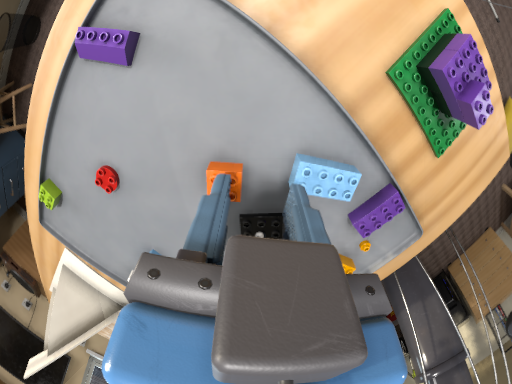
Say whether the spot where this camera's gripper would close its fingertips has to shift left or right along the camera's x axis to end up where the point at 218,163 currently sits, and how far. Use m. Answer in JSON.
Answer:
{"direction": "left", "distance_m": 0.037}

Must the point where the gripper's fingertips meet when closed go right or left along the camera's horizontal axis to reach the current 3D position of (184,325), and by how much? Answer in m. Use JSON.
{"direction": "left", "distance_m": 0.022}

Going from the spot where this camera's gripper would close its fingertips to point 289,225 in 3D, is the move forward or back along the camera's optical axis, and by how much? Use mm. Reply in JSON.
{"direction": "back", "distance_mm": 19}

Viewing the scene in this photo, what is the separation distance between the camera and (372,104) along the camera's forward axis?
0.17 m

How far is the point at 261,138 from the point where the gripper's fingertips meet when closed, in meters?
0.06

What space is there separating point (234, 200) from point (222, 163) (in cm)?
3.6

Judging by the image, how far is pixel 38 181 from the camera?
0.701 ft

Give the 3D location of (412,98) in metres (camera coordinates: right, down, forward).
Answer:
(0.152, -0.091, 0.156)

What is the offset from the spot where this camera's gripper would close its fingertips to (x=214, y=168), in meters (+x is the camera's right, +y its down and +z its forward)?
(-0.039, -0.023, 0.031)

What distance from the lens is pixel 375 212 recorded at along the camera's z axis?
0.21m

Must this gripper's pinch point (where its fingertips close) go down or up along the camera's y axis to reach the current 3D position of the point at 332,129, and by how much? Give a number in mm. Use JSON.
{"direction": "up", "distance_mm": 60}

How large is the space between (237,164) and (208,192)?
0.04 metres

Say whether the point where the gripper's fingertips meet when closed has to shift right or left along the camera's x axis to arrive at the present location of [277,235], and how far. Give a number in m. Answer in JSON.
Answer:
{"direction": "right", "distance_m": 0.023}

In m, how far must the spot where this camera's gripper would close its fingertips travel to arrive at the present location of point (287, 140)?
0.06

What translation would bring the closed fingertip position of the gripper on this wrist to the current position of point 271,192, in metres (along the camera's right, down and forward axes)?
(0.014, -0.002, 0.062)

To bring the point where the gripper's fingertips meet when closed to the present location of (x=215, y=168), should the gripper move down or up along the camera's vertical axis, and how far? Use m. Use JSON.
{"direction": "up", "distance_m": 0.023}

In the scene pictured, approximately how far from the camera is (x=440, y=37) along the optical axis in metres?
0.12

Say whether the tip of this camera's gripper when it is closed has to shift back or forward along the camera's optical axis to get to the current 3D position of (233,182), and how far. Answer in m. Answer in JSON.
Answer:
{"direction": "forward", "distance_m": 0.033}

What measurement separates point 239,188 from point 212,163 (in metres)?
0.04

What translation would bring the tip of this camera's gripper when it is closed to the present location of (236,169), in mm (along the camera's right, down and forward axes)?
(-19, -22, 32)
